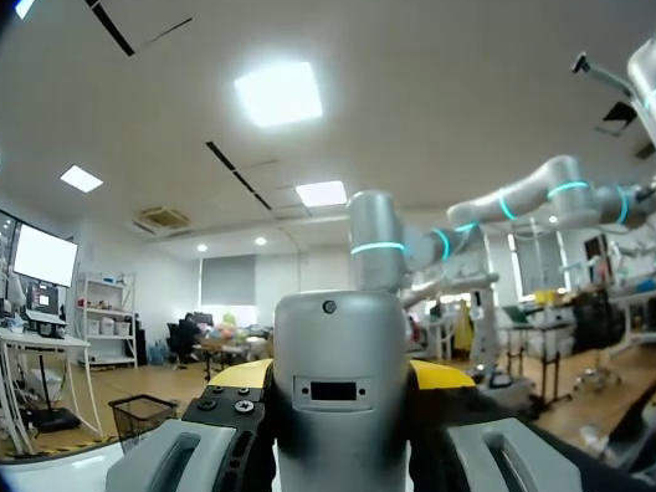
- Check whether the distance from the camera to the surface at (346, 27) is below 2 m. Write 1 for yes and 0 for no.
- 1
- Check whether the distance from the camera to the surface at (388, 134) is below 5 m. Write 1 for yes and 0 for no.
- 1
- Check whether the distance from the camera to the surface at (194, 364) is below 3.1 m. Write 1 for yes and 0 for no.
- 0
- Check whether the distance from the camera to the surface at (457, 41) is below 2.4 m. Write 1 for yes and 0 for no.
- 1
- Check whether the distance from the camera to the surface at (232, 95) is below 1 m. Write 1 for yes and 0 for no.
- 0
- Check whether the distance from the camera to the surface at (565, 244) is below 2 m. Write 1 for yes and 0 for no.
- 0
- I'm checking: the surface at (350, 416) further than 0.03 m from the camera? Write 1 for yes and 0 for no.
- 1
